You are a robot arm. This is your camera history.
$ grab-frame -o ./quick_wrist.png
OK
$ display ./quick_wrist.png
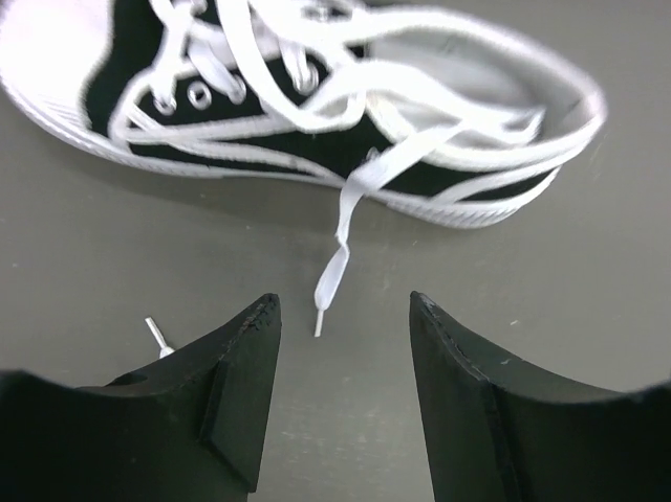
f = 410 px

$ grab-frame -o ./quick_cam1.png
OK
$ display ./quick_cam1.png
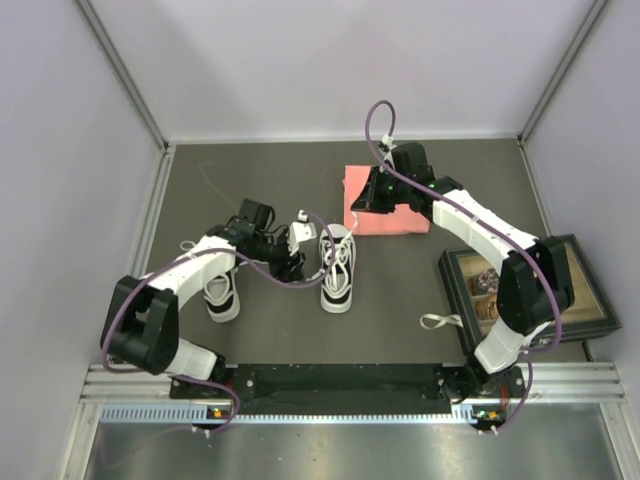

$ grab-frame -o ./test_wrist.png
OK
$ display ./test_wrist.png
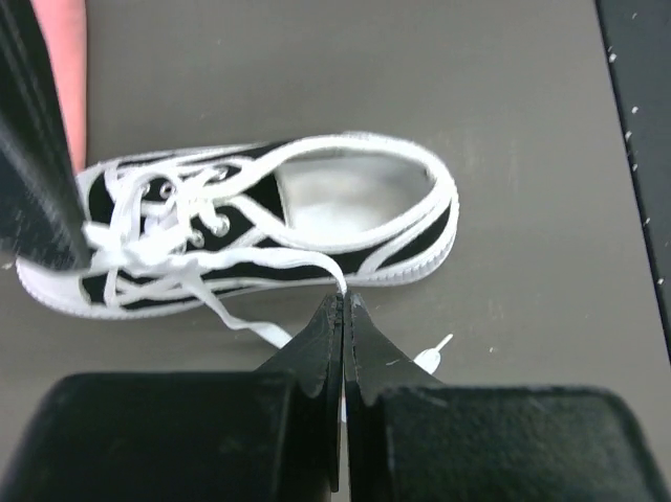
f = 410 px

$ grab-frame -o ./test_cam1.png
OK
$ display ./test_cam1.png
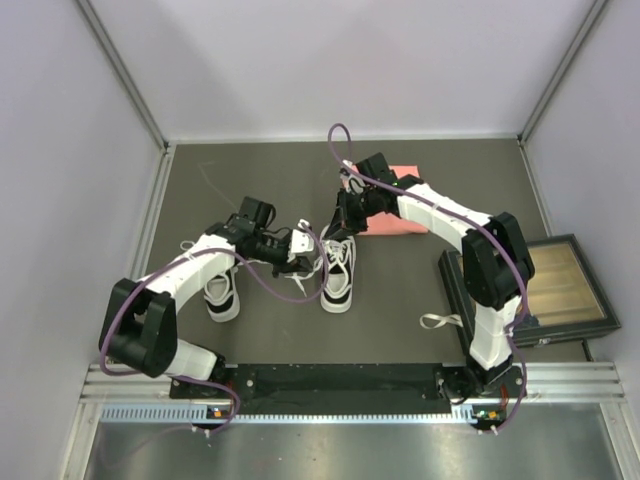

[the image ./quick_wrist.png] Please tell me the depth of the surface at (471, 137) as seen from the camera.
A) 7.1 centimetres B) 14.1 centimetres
B) 14.1 centimetres
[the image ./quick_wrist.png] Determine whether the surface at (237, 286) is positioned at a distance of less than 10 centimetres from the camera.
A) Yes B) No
B) No
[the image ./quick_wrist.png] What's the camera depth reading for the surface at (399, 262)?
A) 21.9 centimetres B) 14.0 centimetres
A) 21.9 centimetres
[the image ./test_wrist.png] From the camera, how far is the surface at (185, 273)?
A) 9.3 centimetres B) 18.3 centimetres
B) 18.3 centimetres
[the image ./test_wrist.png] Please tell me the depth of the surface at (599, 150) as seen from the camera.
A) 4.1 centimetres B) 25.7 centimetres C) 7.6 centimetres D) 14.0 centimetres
B) 25.7 centimetres
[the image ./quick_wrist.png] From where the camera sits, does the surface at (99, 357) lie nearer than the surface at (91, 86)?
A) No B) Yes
A) No
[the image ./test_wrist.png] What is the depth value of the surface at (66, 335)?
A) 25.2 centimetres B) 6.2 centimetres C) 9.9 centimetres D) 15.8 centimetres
A) 25.2 centimetres
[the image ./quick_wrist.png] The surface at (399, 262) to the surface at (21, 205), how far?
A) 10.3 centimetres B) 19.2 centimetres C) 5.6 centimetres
B) 19.2 centimetres
